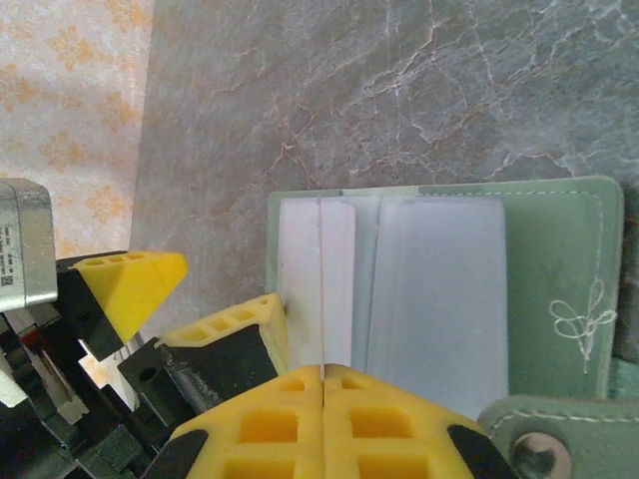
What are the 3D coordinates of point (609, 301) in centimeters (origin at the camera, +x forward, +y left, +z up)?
(9.1, -6.7, -1.5)

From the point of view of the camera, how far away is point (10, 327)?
16.3 centimetres

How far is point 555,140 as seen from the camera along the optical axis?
0.103m

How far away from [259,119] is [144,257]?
0.114 meters

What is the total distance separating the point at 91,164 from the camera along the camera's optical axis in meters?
0.573

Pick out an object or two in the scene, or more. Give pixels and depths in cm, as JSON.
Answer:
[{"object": "card holder", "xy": [559, 239], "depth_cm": 10.1}]

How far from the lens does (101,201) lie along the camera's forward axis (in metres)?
0.590

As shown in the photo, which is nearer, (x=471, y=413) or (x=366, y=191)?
(x=471, y=413)

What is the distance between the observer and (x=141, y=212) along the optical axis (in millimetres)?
539

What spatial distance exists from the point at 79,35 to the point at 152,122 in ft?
0.565

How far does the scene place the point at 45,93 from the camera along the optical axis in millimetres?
526

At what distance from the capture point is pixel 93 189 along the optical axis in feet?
1.904

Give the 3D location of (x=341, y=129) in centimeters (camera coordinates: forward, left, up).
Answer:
(17.9, -0.8, 4.9)

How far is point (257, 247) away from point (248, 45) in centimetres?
14.5

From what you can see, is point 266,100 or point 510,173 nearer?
point 510,173

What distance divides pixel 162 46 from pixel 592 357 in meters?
0.555

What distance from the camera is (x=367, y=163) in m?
0.163
